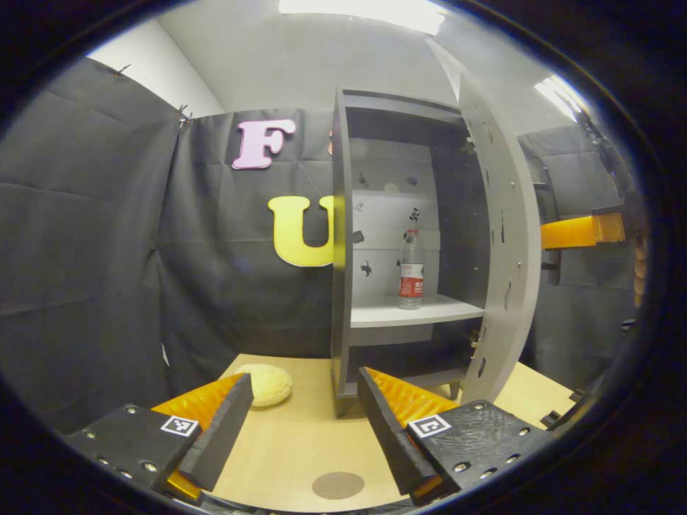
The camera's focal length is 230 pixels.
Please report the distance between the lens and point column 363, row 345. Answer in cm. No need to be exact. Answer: It's about 73 cm away.
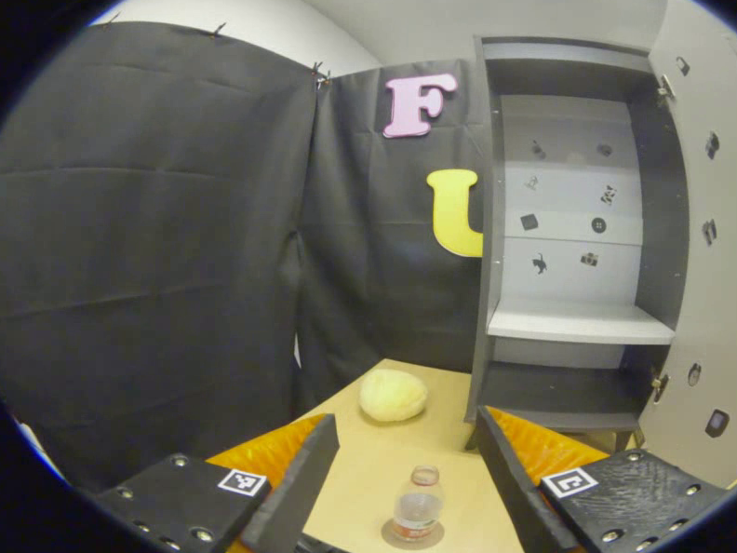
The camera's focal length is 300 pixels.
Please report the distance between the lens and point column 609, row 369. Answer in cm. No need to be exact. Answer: It's about 54 cm away.
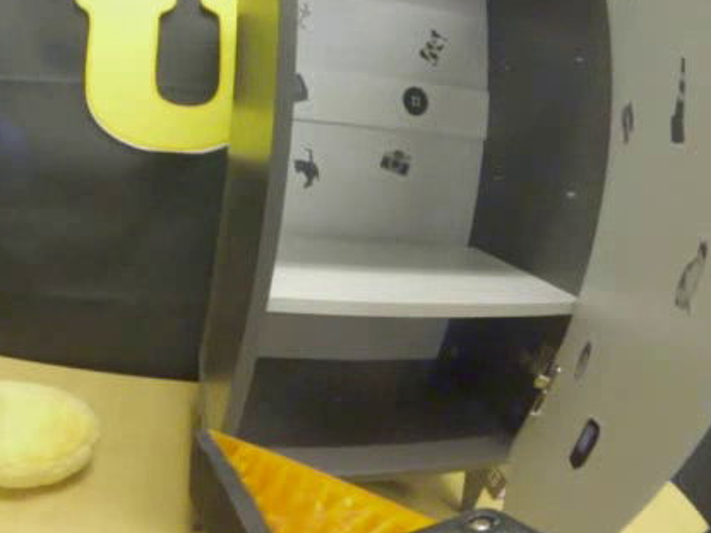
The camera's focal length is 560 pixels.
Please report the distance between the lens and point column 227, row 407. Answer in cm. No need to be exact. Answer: It's about 49 cm away.
